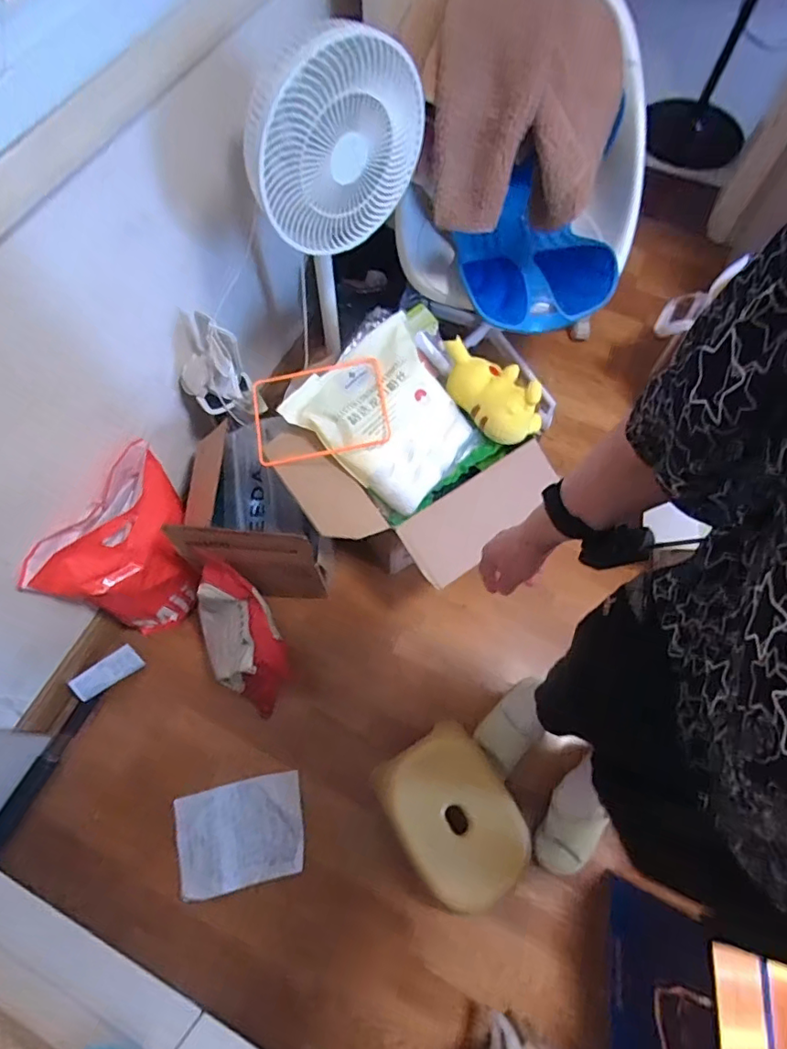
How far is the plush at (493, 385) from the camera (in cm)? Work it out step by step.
Edges: (444, 342), (540, 432)
Physical span ≈ 26.5 cm
Apparent span = √((540 − 444)² + (432 − 342)²) = 132 px
Focal length ≈ 530 px
Depth = focal length × physical span / apparent span = 530 × 26.5 / 132 = 106.4 cm
